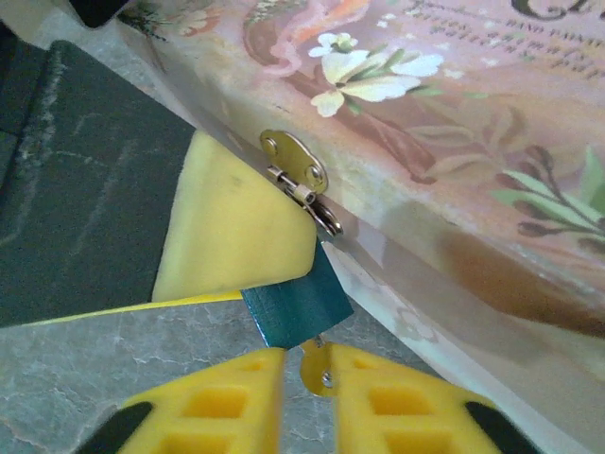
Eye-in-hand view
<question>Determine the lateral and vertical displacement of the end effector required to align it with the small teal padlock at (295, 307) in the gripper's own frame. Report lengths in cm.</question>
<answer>In the plane normal to the approach direction, the tool must move to align with the small teal padlock at (295, 307) by 0.3 cm left and 1.3 cm up.</answer>
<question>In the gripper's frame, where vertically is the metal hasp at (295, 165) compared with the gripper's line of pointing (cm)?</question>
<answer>From the hand camera's perspective, the metal hasp at (295, 165) is offset from the gripper centerline by 4.5 cm up.</answer>
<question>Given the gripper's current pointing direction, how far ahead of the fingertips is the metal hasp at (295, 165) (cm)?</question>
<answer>The metal hasp at (295, 165) lies ahead of the gripper tips, along the gripper axis, by 2.0 cm.</answer>
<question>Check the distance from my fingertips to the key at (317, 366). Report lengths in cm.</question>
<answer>The straight-line distance between the gripper tips and the key at (317, 366) is 0.3 cm.</answer>
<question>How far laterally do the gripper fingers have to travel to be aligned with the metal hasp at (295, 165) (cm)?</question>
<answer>The TCP must translate sideways to align with the metal hasp at (295, 165), by 0.3 cm left.</answer>
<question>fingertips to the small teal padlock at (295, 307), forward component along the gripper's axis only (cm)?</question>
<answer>In the pointing direction, the distance still to close between the jaws and the small teal padlock at (295, 307) is 0.6 cm.</answer>
